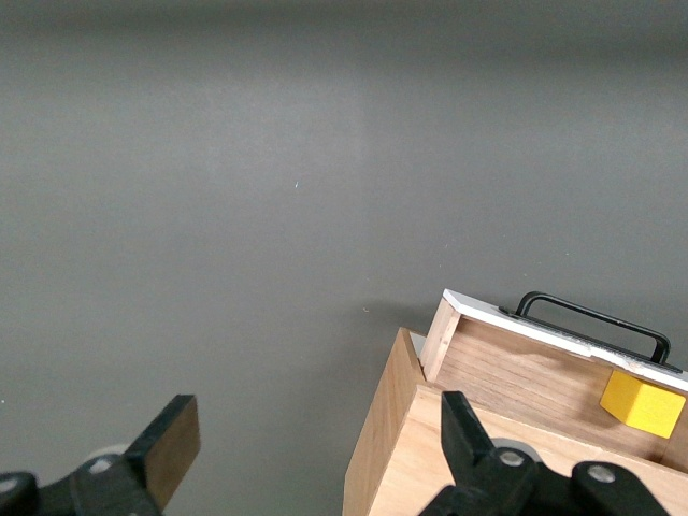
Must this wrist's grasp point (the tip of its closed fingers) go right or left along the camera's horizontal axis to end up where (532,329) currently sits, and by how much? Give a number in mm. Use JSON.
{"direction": "right", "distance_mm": 194}

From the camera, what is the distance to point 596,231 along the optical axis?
58.0 centimetres

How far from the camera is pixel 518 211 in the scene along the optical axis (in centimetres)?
58.0

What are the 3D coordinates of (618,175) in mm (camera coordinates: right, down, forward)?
(373, -119, 567)

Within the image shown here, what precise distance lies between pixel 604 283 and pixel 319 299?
0.41m

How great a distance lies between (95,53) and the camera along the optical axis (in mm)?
568

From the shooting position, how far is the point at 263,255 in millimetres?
602

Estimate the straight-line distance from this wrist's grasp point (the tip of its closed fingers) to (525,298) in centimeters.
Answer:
35.2

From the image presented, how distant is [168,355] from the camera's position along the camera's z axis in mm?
631

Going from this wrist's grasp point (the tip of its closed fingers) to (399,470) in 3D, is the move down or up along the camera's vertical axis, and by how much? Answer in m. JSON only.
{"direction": "down", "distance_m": 0.148}

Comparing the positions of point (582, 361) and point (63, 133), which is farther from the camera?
point (63, 133)

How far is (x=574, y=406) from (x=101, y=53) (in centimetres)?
76.6

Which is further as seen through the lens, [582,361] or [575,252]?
[575,252]

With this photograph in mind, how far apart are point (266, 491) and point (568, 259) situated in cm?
58.2

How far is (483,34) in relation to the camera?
547 millimetres

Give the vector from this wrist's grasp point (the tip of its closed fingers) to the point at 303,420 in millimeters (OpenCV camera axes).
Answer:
(-57, 181, 475)

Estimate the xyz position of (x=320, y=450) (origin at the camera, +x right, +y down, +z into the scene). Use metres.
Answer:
(-0.041, 0.293, 0.646)

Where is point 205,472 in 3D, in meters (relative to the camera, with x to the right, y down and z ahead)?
(-0.226, 0.334, 0.659)

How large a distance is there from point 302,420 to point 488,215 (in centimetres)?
41.2

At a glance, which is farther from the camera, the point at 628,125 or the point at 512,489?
the point at 628,125

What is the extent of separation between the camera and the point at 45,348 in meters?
0.64

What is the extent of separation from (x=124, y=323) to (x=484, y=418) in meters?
0.52

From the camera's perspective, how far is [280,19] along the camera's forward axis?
554mm

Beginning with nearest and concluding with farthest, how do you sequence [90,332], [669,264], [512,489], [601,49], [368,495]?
[512,489] → [368,495] → [601,49] → [669,264] → [90,332]

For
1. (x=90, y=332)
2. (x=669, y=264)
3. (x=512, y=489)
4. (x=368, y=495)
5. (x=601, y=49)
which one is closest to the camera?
(x=512, y=489)

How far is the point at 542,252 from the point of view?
23.14 inches

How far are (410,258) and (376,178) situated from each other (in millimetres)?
122
